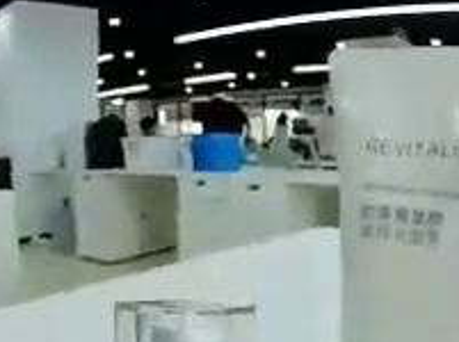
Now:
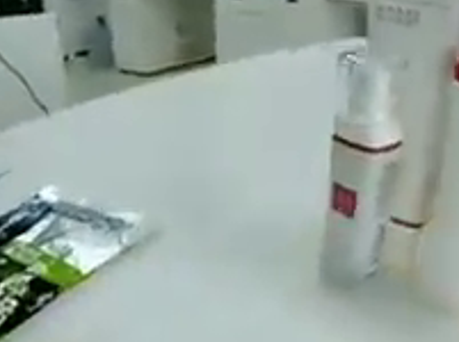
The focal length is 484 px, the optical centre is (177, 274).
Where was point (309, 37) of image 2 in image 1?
[271, 228]
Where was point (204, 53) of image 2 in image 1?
[167, 242]
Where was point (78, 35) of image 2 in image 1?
[43, 216]
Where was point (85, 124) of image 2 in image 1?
out of view
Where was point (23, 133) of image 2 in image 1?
out of view
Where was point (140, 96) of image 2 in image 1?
[59, 308]
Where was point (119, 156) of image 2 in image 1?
out of view
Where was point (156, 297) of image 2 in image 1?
out of view
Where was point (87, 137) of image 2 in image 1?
out of view
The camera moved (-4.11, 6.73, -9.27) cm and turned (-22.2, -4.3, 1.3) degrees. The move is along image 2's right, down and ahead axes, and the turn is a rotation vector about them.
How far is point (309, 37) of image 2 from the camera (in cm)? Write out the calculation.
Same point in image 1: (271, 228)
Lens distortion: too large to triangulate
Estimated depth ≈ 242.5 cm
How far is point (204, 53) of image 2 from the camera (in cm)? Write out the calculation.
Same point in image 1: (167, 242)
Lens distortion: too large to triangulate
Estimated depth ≈ 369.2 cm
